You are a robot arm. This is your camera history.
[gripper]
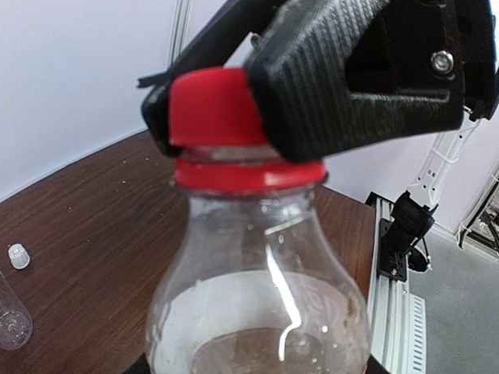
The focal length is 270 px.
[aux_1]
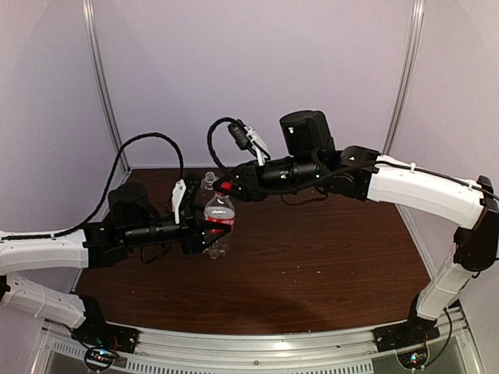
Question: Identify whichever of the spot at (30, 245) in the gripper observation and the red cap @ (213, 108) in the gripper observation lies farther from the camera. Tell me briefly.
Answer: The spot at (30, 245) in the gripper observation, I'd say.

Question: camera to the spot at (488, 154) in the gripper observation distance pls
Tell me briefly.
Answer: Approximately 51.7cm.

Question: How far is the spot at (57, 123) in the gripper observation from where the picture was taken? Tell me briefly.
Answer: Looks like 50.6cm.

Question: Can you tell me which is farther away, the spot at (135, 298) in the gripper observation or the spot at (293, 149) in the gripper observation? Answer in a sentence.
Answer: The spot at (135, 298) in the gripper observation lies farther out.

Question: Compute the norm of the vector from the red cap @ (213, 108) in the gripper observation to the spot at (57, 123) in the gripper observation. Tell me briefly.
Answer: approx 65.0cm

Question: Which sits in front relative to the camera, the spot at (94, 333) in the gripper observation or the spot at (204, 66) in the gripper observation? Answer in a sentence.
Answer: It's the spot at (204, 66) in the gripper observation.

